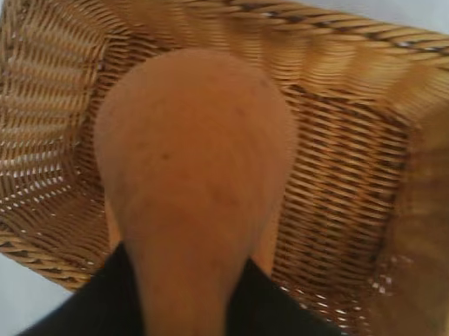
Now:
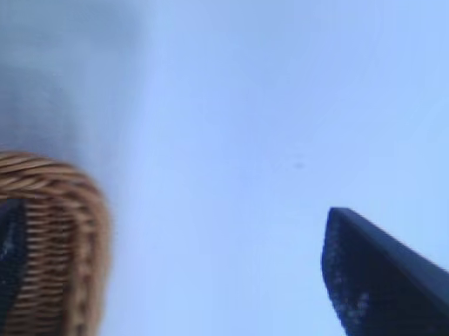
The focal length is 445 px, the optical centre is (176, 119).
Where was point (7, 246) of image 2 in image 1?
on the gripper
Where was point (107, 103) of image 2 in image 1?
out of view
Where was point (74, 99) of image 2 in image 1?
out of view
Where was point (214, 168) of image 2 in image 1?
out of view
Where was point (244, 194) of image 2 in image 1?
out of view
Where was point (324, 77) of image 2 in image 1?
out of view
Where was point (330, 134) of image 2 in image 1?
out of view
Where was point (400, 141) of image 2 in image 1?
out of view
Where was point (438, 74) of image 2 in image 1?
out of view
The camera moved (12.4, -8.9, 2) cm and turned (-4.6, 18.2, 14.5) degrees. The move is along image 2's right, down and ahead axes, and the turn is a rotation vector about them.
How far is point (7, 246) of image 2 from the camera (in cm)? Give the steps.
In image 1: it moves with the camera, so can't triangulate
Estimated depth ≈ 10.5 cm
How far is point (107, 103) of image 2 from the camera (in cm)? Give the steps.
In image 1: out of view, so can't triangulate
Estimated depth ≈ 28.1 cm
